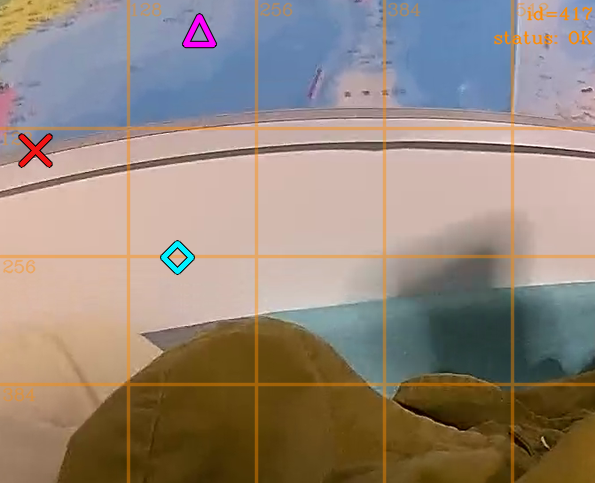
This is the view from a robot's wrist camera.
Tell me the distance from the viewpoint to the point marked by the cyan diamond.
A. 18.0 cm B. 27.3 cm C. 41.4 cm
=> B.
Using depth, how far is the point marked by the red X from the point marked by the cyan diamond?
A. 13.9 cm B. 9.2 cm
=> B.
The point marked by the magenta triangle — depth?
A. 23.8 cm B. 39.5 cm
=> A.
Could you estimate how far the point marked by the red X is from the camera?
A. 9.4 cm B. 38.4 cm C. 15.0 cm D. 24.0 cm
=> D.
